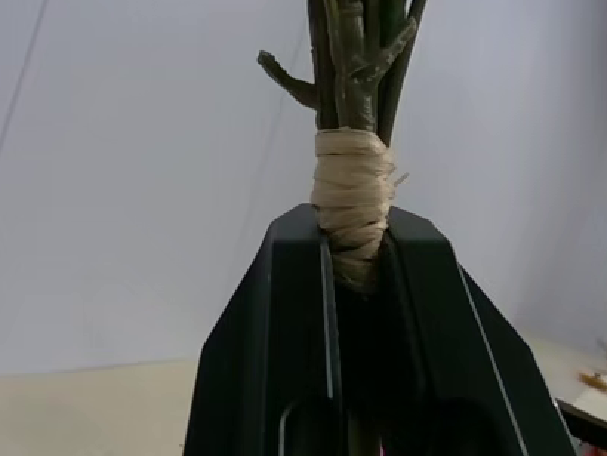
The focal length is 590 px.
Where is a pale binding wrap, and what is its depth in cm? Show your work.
Location: (354, 191)
Opposite edges: (344, 282), (359, 131)
Size in pixels = √((359 - 344)² + (282 - 131)²) = 152 px
Actual size ≈ 2.1 cm
Depth = focal length · actual size / size in pixels = 590 · 2.1 / 152 = 8.2 cm
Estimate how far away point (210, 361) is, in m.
0.06
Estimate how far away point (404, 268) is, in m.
0.07
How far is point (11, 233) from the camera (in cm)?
54.5
